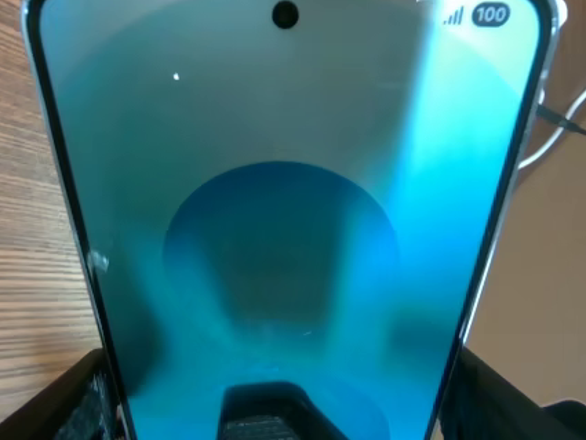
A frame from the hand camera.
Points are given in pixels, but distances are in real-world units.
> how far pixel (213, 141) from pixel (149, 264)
The Euclidean distance from pixel (213, 141) to pixel (149, 264) measures 1.0in.
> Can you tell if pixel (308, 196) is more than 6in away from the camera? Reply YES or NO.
NO
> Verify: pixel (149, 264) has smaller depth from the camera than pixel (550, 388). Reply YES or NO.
YES
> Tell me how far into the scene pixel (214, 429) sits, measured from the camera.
Pixel (214, 429) lies at roughly 3.8in from the camera.
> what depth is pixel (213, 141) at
The photo places pixel (213, 141) at a depth of 2.7in.
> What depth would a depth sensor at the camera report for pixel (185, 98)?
The estimated depth of pixel (185, 98) from the camera is 2.6in.
